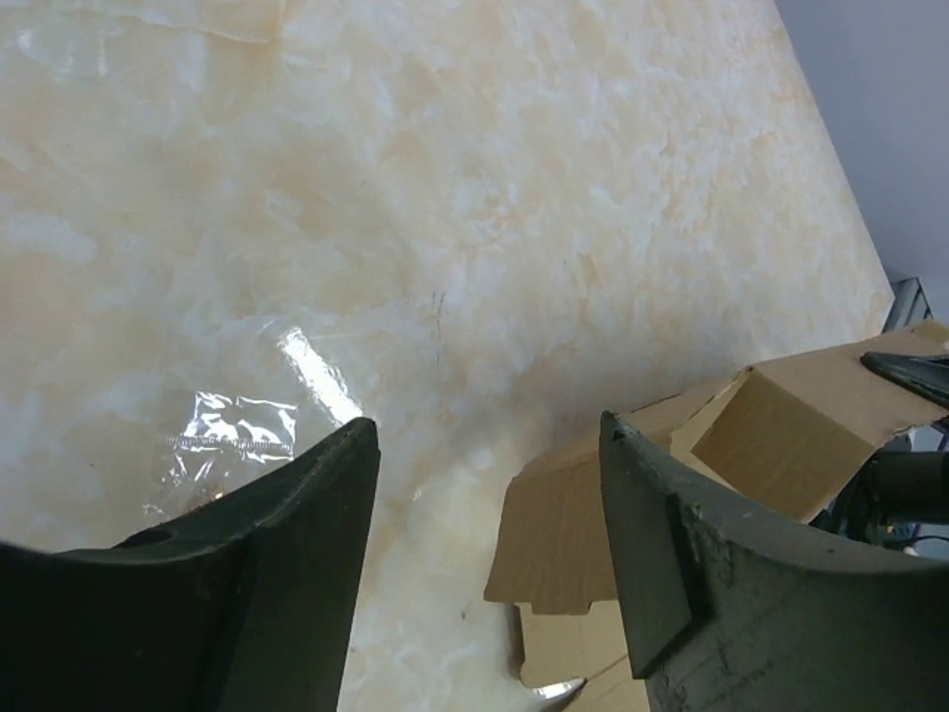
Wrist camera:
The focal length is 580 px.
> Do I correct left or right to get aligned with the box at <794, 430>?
right
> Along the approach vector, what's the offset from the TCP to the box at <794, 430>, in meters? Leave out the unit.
0.026
